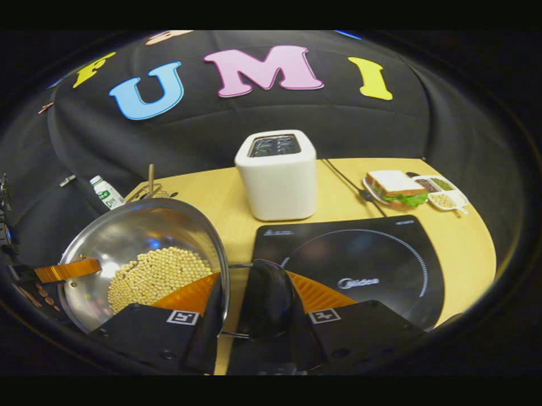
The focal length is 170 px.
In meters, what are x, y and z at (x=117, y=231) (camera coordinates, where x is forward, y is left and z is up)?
(0.172, 0.229, -0.043)

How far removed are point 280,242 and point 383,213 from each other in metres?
0.225

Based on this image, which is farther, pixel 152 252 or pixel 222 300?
pixel 152 252

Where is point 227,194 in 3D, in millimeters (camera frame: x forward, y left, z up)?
(454, 116, 26)

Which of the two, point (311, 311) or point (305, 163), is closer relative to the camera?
point (311, 311)

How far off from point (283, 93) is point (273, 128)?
164 mm

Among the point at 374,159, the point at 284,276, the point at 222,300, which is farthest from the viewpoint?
the point at 374,159

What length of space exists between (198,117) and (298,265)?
0.627 metres

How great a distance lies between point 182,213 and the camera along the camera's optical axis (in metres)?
0.168

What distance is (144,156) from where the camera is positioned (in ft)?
1.950

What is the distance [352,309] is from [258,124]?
24.39 inches

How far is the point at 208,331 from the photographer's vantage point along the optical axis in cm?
5.3

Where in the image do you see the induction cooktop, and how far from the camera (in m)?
(358, 270), 0.180 m

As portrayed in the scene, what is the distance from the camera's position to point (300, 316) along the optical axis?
0.070 metres

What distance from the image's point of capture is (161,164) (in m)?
0.647

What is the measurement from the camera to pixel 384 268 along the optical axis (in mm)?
173

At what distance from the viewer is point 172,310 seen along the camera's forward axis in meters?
0.057

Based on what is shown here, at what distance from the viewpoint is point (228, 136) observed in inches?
22.94
